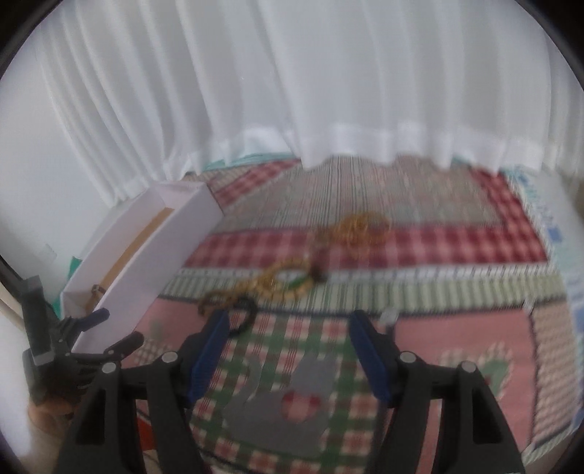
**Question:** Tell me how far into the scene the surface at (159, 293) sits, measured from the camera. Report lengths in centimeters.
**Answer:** 41.3 centimeters.

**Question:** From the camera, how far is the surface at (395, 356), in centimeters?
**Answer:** 7.8 centimeters.

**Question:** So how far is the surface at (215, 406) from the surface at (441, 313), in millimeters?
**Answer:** 329 millimeters.

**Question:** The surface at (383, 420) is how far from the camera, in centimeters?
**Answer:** 18.5 centimeters.

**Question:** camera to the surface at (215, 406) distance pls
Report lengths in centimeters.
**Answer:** 24.0 centimeters.

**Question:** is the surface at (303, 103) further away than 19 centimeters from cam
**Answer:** Yep.

